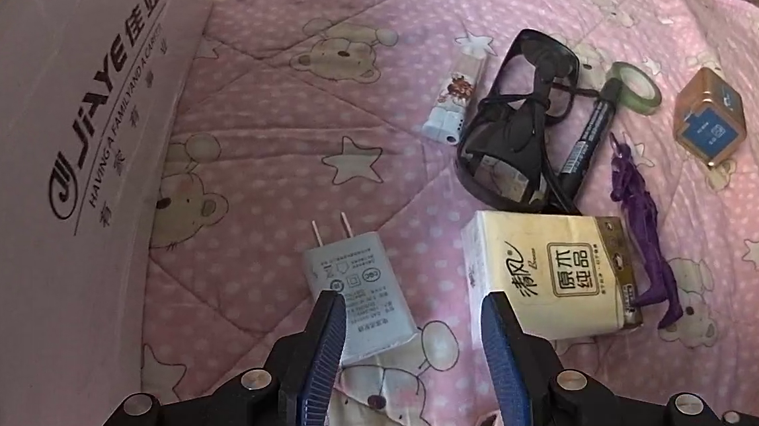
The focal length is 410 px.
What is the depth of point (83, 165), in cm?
9.1
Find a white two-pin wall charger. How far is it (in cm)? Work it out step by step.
Location: (359, 287)
Edge pixels: (336, 242), (381, 352)
Size in pixels = √((381 - 336)² + (352 - 242)²) = 119 px
Physical size ≈ 4.3 cm
Depth = focal length · physical size / size in pixels = 410 · 4.3 / 119 = 14.8 cm
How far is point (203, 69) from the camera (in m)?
0.205
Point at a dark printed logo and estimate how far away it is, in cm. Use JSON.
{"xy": [63, 186], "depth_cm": 8.0}
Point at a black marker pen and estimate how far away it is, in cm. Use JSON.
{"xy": [586, 139], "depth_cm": 21.6}
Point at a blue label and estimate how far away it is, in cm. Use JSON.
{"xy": [709, 119], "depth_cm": 22.9}
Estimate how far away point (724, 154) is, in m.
0.239
